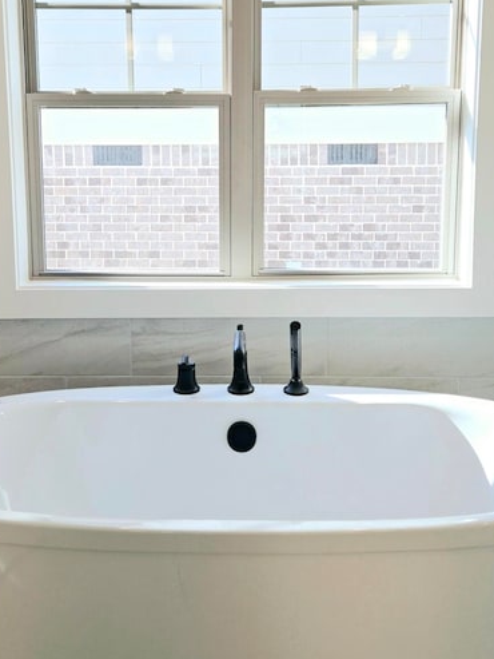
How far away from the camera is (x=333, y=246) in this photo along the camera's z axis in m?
2.14

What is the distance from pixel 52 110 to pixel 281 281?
0.97 meters

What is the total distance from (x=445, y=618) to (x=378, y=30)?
1703 millimetres

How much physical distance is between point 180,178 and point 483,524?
144 centimetres

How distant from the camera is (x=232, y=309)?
204 cm

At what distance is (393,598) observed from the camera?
44.4 inches

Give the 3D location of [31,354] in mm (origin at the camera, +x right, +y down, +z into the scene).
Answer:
(-718, 78, 2097)

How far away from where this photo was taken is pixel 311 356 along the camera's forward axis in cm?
210

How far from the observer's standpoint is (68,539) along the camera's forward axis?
112 cm

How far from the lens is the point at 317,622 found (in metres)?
1.13

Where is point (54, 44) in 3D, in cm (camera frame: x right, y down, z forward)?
(-65, -96, 201)

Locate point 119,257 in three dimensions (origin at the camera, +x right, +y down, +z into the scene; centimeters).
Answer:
(-44, -26, 216)

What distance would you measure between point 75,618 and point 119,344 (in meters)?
1.04

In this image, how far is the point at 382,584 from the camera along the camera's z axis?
112 cm

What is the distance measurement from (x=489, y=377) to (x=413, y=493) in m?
0.50

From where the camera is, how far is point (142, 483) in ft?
6.35

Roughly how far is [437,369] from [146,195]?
114 cm

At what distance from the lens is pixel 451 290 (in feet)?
6.62
